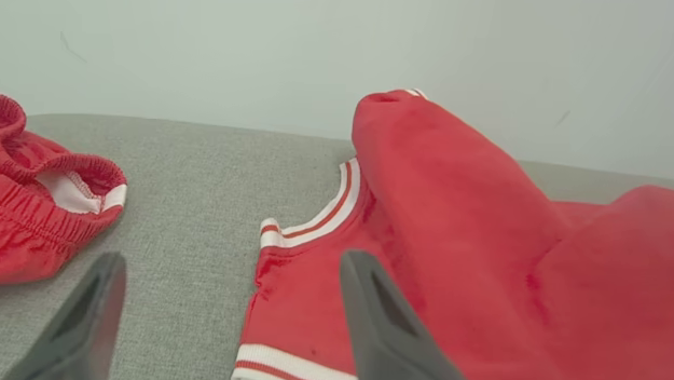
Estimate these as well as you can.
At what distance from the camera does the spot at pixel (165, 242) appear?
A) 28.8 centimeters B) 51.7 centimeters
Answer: A
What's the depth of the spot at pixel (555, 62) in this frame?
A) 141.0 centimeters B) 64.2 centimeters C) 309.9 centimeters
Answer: B
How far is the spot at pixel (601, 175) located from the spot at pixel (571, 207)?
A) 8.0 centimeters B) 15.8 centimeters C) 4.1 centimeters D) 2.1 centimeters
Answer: B
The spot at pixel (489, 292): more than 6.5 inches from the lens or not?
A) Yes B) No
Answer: A
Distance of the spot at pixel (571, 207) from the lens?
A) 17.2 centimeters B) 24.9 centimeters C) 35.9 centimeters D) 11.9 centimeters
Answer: C
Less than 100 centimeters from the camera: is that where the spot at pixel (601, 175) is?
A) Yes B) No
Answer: A
